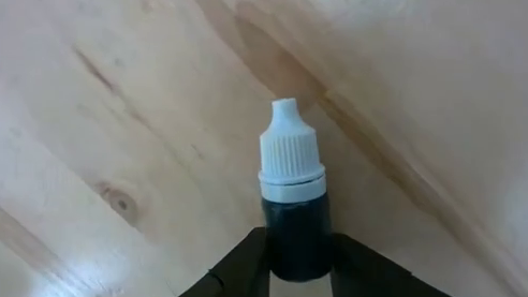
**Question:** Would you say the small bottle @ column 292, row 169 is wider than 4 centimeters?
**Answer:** No.

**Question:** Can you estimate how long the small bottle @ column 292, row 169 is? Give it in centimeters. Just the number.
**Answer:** 4.8

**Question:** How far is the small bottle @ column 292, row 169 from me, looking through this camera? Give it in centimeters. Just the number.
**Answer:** 8.5

